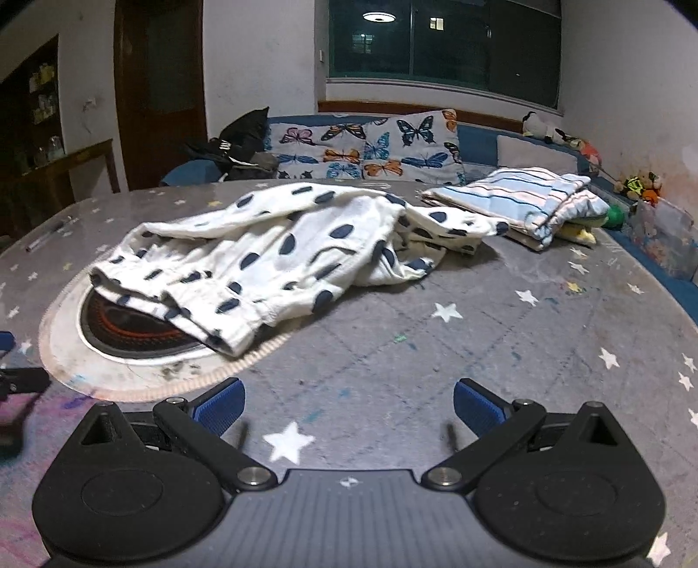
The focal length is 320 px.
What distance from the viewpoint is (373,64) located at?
2293 mm

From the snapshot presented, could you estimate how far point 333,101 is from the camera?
6.925 feet

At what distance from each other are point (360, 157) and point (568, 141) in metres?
1.62

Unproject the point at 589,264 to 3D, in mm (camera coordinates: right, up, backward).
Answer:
(327, 51, -352)

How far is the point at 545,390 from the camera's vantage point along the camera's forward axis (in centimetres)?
19.2

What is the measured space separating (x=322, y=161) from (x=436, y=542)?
77.76 inches

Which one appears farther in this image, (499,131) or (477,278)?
(499,131)

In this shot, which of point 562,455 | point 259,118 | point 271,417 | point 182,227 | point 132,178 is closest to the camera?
point 562,455

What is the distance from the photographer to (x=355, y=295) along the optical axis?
0.928 ft

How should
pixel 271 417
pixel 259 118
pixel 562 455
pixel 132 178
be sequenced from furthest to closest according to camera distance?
pixel 132 178
pixel 259 118
pixel 271 417
pixel 562 455

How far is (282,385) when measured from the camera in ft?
0.65

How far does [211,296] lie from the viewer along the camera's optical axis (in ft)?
0.83

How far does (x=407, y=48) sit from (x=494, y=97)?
88.2 cm

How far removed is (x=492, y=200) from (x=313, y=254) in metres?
0.29

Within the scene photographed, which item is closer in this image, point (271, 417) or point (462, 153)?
point (271, 417)

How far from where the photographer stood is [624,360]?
20.7 cm

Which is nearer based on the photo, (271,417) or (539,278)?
(271,417)

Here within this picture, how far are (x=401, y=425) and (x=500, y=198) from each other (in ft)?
1.22

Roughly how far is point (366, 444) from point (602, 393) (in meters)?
0.18

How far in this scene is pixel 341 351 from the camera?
22.6 cm

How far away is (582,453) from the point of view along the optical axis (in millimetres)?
53

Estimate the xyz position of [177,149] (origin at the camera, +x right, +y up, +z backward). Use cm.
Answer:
(-146.1, 128.9, -222.8)

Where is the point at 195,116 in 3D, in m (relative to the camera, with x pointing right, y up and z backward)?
(-1.241, 1.487, -2.060)
